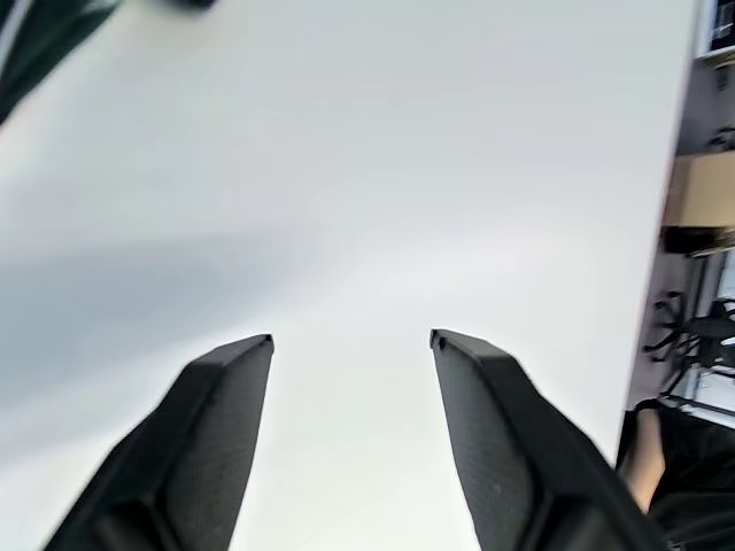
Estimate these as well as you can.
Please verify whether the lens is less than 0.059 meters from the spot at pixel 500,355. no
Where along the depth axis is the spot at pixel 225,411, counting from the camera? Roughly is fine. Answer in a sentence. The spot at pixel 225,411 has a depth from the camera of 0.07 meters.
How far is the spot at pixel 481,375 from where the picture was taken? Roughly is fine. Answer in a sentence. Looking through the camera, the spot at pixel 481,375 is about 0.07 meters away.
